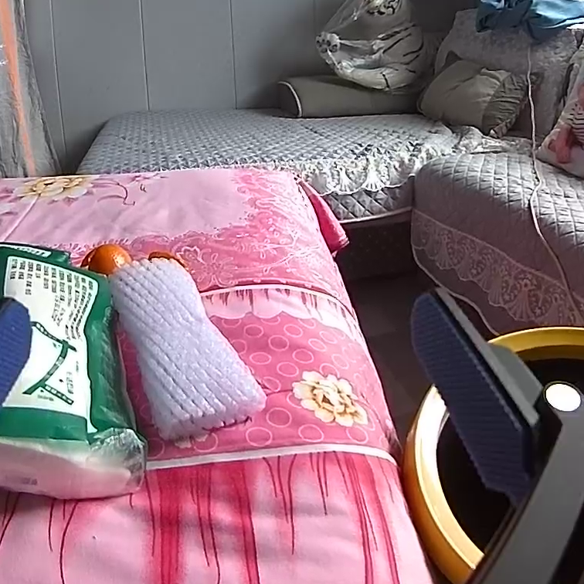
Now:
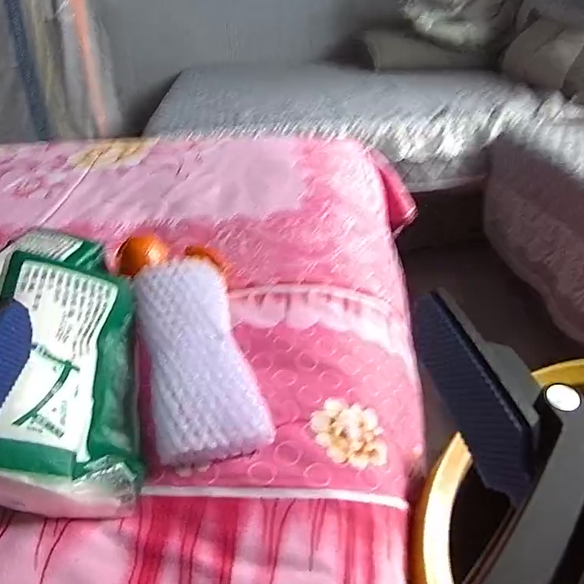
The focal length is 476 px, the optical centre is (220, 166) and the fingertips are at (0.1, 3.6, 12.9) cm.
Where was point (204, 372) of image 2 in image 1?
[191, 349]
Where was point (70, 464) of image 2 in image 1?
[84, 430]
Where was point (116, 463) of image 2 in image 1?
[124, 430]
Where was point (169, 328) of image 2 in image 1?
[151, 315]
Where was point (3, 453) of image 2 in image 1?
[17, 423]
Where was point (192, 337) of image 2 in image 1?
[174, 322]
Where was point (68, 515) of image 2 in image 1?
[77, 495]
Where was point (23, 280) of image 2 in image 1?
[12, 270]
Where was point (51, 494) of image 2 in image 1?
[65, 464]
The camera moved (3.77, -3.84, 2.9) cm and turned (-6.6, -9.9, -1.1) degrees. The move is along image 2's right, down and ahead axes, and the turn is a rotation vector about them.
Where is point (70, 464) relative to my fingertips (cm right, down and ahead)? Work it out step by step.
In image 1: (84, 430)
Lens distortion: too large to triangulate
Estimated depth: about 17.6 cm
Right of the camera: about -6.8 cm
Down from the camera: about 13.5 cm
Offset = (right, down, depth) - fingertips = (-6.8, 13.5, 17.6) - (0.1, 3.6, 12.9) = (-6.9, 9.9, 4.7) cm
Is that point where the fingertips would close? no
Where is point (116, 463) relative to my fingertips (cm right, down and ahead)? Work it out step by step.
In image 1: (124, 430)
Lens distortion: too large to triangulate
Estimated depth: about 19.4 cm
Right of the camera: about -5.1 cm
Down from the camera: about 14.4 cm
Offset = (right, down, depth) - fingertips = (-5.1, 14.4, 19.4) - (0.1, 3.6, 12.9) = (-5.2, 10.8, 6.5) cm
Is that point where the fingertips would close? no
